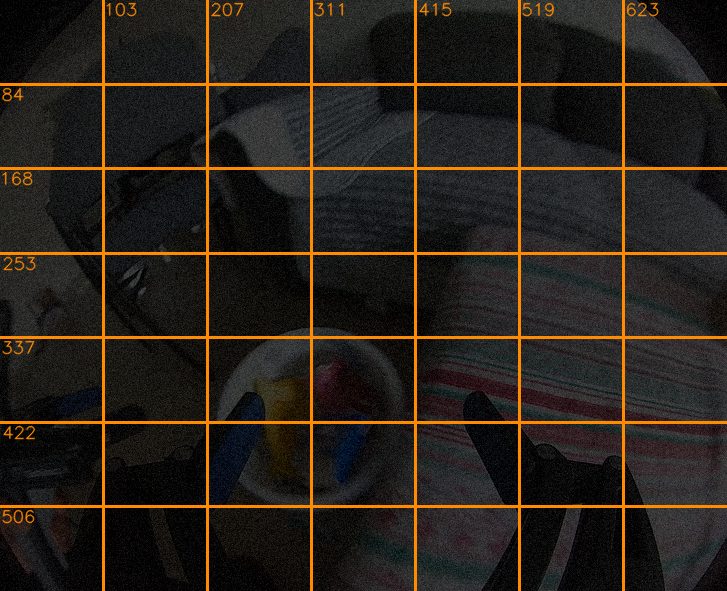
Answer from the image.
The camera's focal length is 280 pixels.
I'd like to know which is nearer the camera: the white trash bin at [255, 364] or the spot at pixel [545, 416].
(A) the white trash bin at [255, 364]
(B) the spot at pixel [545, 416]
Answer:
B
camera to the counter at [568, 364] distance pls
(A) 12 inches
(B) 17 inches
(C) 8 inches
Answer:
C
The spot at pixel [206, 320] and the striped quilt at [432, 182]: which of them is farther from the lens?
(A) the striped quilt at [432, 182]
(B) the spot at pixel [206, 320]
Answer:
B
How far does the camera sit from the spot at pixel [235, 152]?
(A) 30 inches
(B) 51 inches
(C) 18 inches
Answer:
C
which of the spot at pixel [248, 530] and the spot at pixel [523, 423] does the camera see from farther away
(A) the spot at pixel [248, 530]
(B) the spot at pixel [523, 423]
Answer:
A
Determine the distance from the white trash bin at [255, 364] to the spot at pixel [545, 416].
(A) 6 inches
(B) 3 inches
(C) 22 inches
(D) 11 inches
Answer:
D
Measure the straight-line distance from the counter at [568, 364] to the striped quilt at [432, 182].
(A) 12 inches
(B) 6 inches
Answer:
A
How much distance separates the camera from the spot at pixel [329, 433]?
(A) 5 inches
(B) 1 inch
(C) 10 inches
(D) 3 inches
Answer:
C
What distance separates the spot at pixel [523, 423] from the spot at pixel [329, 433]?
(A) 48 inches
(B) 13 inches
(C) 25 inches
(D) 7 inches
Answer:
D
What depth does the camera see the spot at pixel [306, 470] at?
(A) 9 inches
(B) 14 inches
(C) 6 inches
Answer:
A
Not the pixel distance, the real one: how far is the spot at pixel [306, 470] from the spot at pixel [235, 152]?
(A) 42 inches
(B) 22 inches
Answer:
B
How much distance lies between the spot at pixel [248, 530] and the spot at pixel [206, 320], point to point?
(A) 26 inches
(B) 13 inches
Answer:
A
